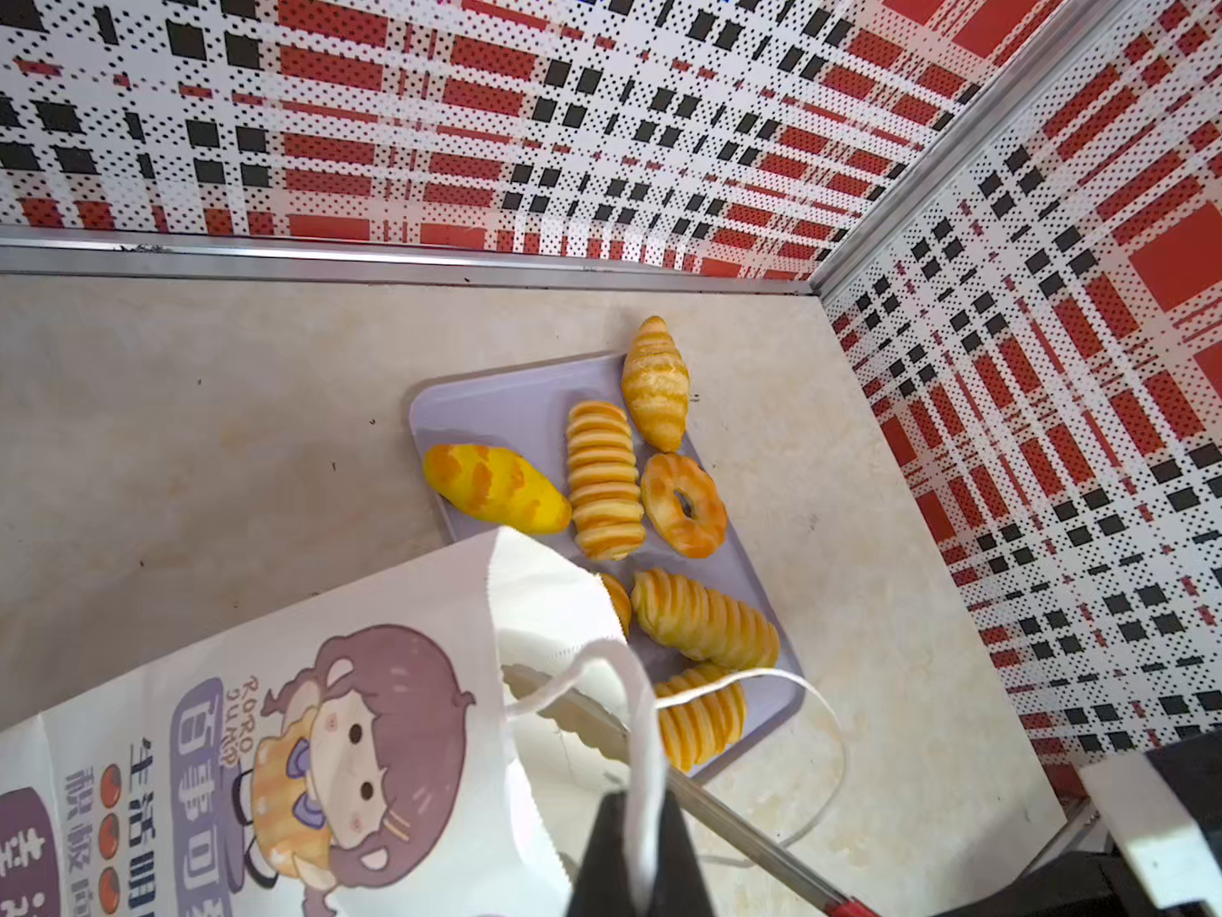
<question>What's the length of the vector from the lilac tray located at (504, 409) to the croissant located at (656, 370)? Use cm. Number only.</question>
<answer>15.1</answer>
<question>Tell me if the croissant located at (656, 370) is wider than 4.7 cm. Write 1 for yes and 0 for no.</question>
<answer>1</answer>
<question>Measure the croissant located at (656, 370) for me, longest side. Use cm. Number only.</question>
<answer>13.3</answer>
